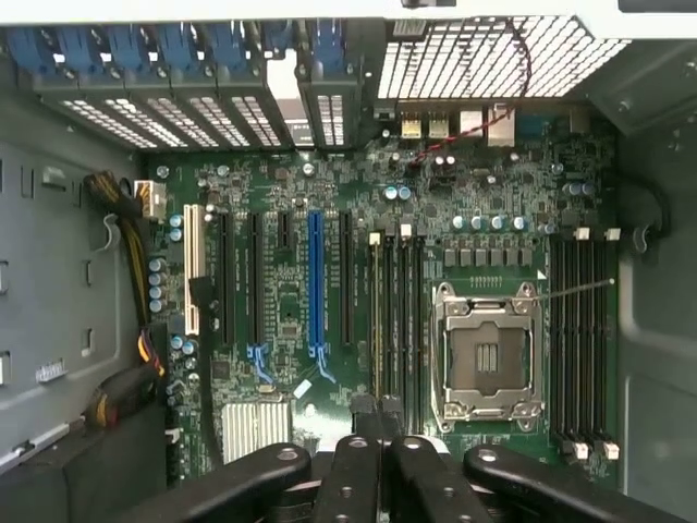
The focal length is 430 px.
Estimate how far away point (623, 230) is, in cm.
29.1
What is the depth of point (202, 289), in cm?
27.6
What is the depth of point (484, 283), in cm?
29.4
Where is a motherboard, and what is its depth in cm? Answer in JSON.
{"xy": [439, 282], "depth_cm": 29.4}
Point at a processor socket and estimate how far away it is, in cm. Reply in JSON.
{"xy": [485, 338], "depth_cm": 29.2}
